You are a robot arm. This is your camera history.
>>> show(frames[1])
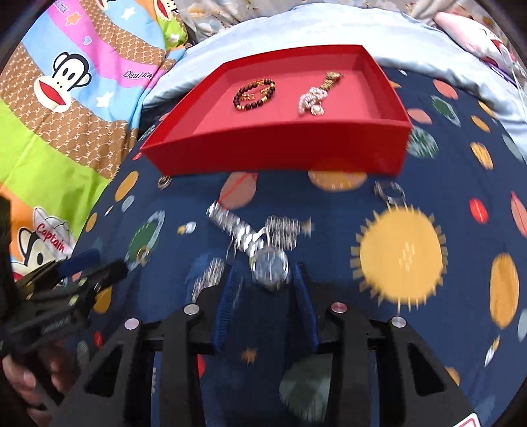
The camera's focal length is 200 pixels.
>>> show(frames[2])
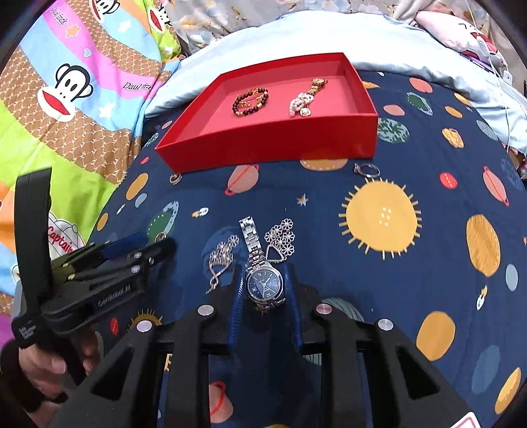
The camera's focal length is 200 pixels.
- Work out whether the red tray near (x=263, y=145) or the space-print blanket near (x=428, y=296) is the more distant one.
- The red tray.
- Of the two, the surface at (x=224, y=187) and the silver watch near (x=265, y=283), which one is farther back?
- The surface at (x=224, y=187), by depth.
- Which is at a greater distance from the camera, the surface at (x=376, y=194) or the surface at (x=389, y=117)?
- The surface at (x=389, y=117) is the farther one.
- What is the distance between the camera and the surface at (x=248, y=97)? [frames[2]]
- About 0.31 m.
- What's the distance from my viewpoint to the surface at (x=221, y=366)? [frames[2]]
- That's 0.12 m.
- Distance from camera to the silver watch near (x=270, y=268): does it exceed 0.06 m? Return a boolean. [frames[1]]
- True
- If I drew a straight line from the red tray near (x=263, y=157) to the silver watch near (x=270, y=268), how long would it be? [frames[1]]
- I'd say 0.09 m.
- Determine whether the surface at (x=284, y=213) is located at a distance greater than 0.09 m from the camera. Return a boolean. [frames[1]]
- True
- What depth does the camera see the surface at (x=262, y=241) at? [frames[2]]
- Around 0.17 m.
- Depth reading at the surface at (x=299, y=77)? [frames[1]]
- Maybe 0.26 m.
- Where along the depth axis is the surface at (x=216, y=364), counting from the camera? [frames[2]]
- That's 0.12 m.
